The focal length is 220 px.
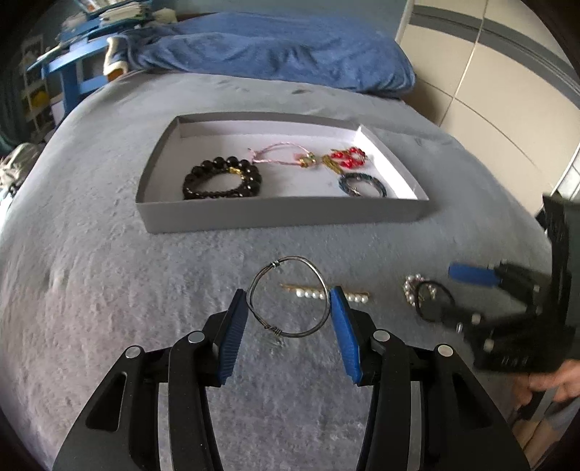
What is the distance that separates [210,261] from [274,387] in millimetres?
101

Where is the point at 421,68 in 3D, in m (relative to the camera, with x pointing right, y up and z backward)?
(1.008, 1.312, -1.107)

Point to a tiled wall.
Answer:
(508, 91)

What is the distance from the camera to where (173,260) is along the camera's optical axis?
0.512 feet

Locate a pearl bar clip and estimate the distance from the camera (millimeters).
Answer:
[308,294], 158 millimeters

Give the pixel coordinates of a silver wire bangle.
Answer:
[312, 326]

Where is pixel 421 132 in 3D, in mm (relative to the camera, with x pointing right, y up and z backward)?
(412, 337, -556)

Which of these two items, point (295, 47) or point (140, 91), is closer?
point (140, 91)

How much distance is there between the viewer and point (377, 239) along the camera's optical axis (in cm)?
21.0

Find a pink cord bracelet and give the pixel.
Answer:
(279,154)

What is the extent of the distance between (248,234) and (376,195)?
16.3 cm

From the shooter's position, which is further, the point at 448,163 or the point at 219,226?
the point at 448,163

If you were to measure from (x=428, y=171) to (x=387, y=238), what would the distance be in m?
0.255

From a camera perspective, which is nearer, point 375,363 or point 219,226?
point 375,363

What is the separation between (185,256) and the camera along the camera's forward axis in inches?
6.31

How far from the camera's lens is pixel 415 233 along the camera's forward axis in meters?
0.229

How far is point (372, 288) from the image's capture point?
17.2 centimetres

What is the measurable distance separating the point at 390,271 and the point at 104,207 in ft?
0.954

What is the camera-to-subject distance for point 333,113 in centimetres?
45.0

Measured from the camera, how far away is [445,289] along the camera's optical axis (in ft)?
0.597

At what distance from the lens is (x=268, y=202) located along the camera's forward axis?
167 mm

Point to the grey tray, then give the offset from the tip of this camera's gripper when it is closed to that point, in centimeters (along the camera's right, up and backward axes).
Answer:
(283, 214), offset (-0.5, 5.5, -5.2)

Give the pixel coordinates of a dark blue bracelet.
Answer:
(363, 185)
